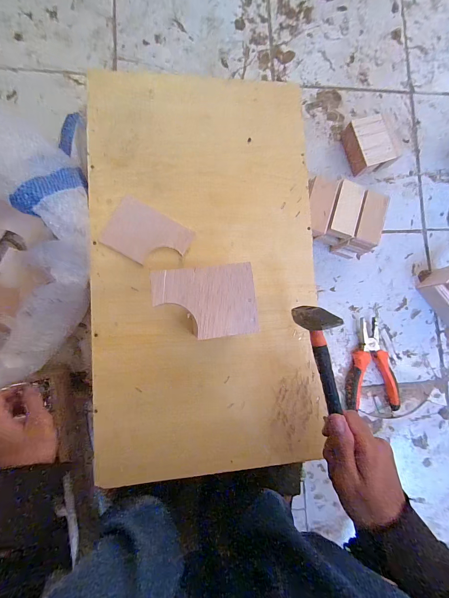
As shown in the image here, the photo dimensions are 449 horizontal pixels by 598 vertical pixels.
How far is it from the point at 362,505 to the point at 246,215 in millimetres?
347

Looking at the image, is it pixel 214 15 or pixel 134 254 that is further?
pixel 214 15

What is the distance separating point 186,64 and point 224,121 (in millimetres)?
260

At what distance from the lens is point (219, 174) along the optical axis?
1.266 feet

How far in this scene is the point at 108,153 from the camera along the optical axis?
0.364 meters

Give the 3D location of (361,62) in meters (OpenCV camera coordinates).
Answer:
(0.288, -0.496, 0.583)

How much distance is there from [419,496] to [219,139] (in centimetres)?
70.3

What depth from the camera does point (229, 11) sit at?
0.551 m

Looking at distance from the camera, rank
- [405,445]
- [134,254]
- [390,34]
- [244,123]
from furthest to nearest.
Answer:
1. [390,34]
2. [405,445]
3. [244,123]
4. [134,254]

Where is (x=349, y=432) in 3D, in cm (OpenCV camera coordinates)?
(12.6, 13.5, 28.0)

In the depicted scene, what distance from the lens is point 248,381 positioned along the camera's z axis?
36.2cm

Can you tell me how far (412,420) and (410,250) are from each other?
0.333m

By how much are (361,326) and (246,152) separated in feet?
1.197

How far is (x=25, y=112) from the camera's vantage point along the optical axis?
470 millimetres

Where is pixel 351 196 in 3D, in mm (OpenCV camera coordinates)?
(214, -174, 469)

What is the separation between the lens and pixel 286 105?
406 mm

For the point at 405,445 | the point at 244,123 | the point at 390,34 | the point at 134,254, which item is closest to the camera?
the point at 134,254

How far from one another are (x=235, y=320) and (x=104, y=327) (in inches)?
6.97

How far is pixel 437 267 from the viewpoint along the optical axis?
55.4cm

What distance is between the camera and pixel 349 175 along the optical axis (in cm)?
55.6

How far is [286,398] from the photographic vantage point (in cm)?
36.9

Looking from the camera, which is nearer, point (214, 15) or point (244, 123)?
point (244, 123)

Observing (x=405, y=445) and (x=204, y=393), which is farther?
(x=405, y=445)
